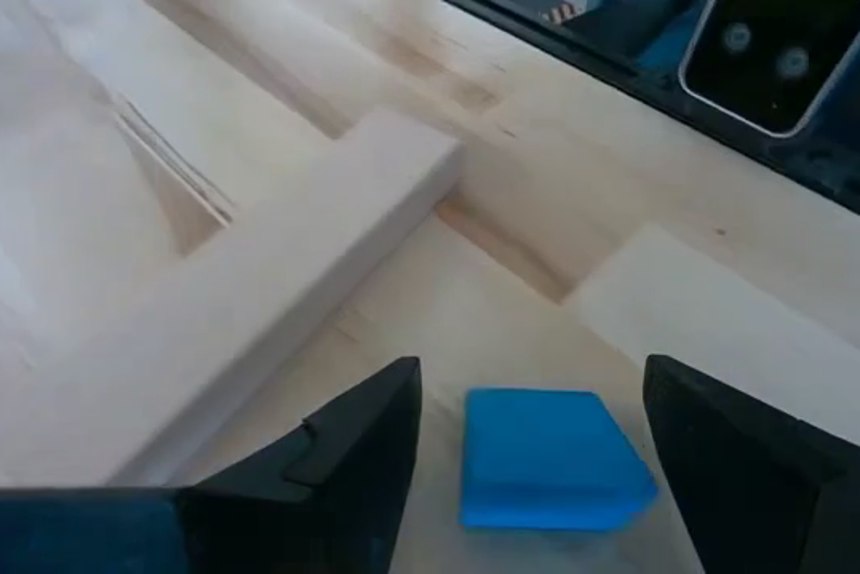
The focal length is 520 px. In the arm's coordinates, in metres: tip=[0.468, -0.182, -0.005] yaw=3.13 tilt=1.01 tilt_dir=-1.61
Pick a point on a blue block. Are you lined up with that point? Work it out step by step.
Blue block: at (549, 458)
Where the gripper would land if it went straight down: (540, 382)
Error right in the image ≈ -0.001 m
Error up in the image ≈ -0.018 m
Image right, in the arm's axes = (cos(yaw), sin(yaw)) = (cos(3.13), sin(3.13)) = (-1.000, 0.012)
Image up, in the arm's axes = (-sin(yaw), cos(yaw)) = (-0.012, -1.000)
Move = error right · image right + error up · image up = -0.001 · (-1.000, 0.012) + (-0.018) · (-0.012, -1.000) = (0.001, 0.018) m
Target = tip + move = (0.468, -0.182) + (0.001, 0.018) = (0.469, -0.164) m
Distance to move = √(0.001² + 0.018²) = 0.018 m
Lined up (within 0.02 m)? 0.018 < 0.02, so yes
